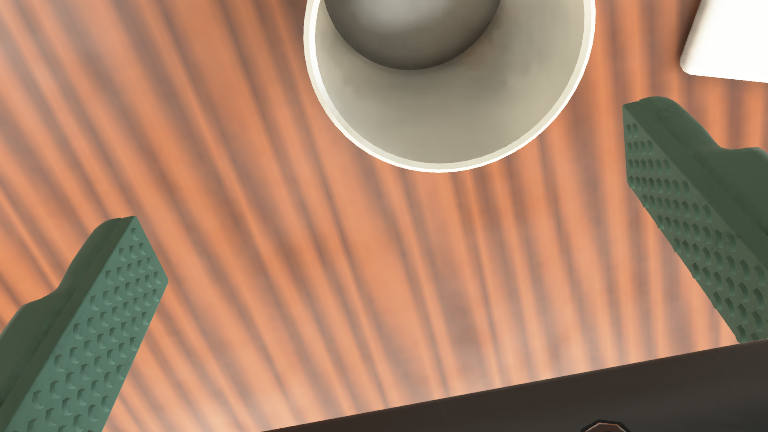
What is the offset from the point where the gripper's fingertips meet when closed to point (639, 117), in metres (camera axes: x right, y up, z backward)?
(0.053, 0.016, 0.019)

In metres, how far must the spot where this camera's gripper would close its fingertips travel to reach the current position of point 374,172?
0.146

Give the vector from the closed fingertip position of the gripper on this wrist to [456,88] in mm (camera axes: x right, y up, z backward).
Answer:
(28, 43, -93)

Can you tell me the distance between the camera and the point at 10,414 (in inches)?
4.00

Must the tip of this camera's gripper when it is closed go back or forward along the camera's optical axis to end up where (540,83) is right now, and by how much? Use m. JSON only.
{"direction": "forward", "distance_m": 0.053}

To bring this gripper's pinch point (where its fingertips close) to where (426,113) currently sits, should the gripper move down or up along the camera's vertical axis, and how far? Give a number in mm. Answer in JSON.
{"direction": "up", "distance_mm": 32}

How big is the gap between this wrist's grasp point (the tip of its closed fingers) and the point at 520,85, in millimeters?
88

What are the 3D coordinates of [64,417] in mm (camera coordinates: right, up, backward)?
(-55, -34, -113)

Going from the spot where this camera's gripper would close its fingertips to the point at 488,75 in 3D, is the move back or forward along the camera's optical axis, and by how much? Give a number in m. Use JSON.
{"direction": "forward", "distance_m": 0.086}

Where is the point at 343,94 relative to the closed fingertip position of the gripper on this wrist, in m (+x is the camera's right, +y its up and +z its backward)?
(-0.012, 0.034, -0.055)

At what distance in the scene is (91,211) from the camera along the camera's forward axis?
29.6cm

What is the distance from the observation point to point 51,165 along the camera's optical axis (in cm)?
28.4

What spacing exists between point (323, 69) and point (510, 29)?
84 mm

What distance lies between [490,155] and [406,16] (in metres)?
0.087

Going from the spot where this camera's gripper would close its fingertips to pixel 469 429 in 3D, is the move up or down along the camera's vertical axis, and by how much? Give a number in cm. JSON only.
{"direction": "down", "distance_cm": 2.4}

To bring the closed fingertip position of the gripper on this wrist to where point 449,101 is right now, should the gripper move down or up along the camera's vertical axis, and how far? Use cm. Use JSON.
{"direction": "up", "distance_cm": 3.7}

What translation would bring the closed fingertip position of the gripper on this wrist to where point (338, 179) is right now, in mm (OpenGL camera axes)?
(-19, 12, -146)

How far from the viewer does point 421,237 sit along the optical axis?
1.044 feet

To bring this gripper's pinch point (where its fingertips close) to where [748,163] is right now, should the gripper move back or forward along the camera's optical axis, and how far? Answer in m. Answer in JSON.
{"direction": "back", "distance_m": 0.043}

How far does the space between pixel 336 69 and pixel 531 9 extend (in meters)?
0.070
